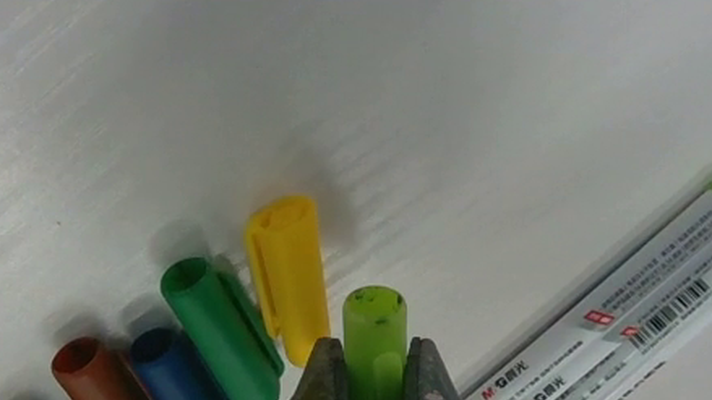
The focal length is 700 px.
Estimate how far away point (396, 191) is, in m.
0.151
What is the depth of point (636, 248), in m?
0.193
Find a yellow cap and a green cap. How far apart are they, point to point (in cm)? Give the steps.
Yellow cap: pixel (281, 227), depth ≈ 13.6 cm
Green cap: pixel (200, 289), depth ≈ 13.6 cm
Difference in the image plane ≈ 2.0 cm
Depth difference = 13.6 - 13.6 = 0.0 cm
Straight-line distance = √(difference in the image plane² + depth difference²) = √(2.0² + 0.0²) = 2.0 cm
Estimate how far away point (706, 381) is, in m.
0.252
